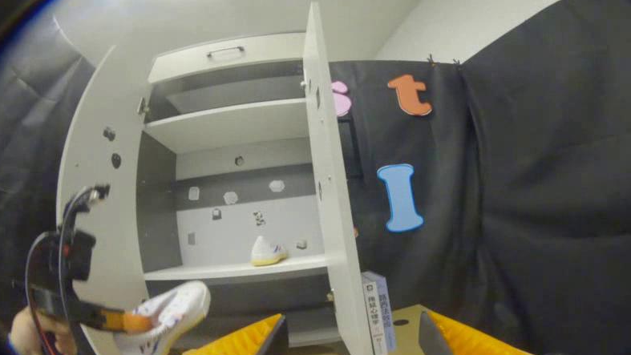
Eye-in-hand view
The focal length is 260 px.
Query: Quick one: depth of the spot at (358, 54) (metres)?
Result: 2.396 m.
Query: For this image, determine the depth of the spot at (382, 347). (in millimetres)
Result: 531 mm.
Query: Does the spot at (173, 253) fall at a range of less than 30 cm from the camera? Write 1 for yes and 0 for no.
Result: 0
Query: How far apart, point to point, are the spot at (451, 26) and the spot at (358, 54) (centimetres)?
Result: 131.2 cm.
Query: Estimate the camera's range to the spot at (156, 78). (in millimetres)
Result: 634 mm.
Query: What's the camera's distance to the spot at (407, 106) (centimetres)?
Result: 112.0 cm.
